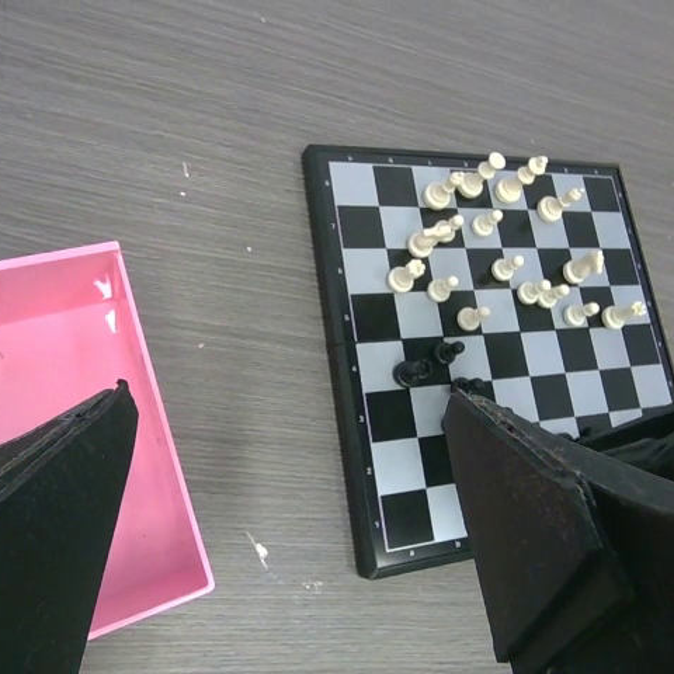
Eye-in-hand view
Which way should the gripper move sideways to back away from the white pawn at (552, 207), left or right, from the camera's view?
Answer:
left
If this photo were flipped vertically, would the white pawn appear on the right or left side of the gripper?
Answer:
right
